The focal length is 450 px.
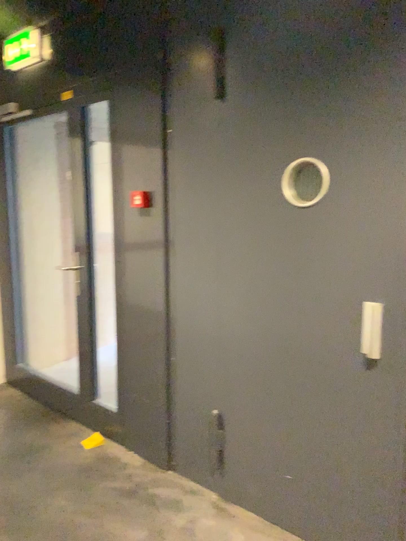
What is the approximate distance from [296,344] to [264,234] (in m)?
0.49

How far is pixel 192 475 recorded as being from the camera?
2396 millimetres

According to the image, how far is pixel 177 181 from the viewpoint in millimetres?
2254

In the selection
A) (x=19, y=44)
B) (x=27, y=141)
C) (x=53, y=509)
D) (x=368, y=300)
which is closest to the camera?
(x=368, y=300)

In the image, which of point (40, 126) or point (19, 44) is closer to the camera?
point (19, 44)

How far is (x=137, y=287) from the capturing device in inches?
97.7

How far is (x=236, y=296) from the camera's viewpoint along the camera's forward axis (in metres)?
2.09

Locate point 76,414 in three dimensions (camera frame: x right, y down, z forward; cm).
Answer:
(-86, 98, 305)

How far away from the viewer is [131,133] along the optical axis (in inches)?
93.6

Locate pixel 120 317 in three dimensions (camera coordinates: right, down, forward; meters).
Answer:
(-0.47, 0.27, 2.53)

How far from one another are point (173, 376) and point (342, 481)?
3.22ft

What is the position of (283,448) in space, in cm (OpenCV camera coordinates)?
(35, 80, 200)

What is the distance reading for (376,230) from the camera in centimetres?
164

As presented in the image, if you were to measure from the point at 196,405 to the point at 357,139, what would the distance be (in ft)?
4.89

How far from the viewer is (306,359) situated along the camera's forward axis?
6.17ft

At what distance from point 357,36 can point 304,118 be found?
0.33 metres

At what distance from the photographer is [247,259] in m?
2.03

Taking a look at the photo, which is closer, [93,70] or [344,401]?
[344,401]

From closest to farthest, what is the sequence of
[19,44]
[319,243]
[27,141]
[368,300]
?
[368,300] → [319,243] → [19,44] → [27,141]

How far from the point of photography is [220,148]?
2.06 meters

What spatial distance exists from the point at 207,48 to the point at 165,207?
769 mm

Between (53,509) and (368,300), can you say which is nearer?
(368,300)

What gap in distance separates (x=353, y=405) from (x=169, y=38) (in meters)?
1.87
